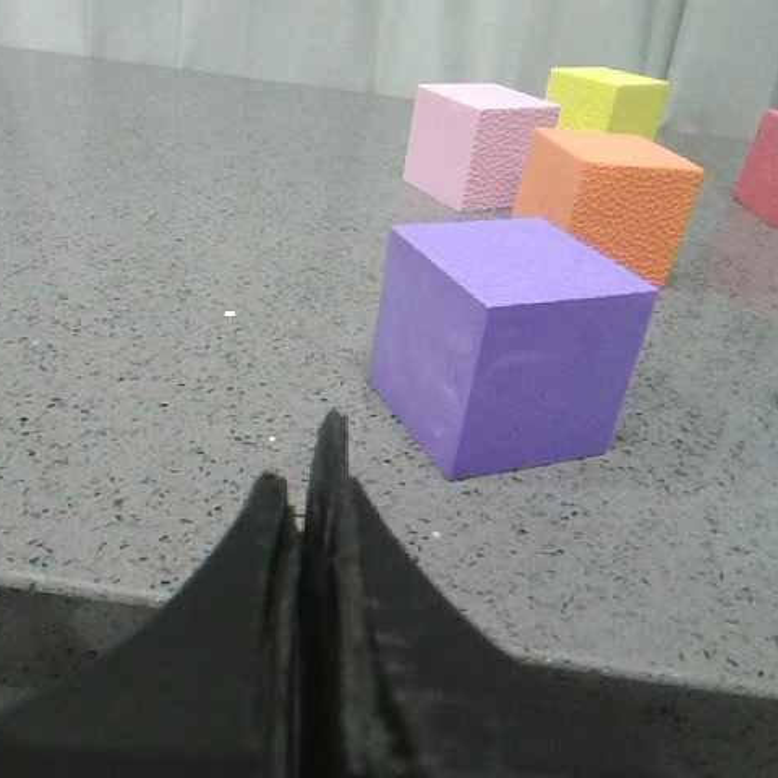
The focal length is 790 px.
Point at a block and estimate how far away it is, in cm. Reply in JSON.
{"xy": [511, 328], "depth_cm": 22.0}
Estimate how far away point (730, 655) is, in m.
0.19
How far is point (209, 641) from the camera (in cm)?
7.2
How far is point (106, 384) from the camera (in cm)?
26.8
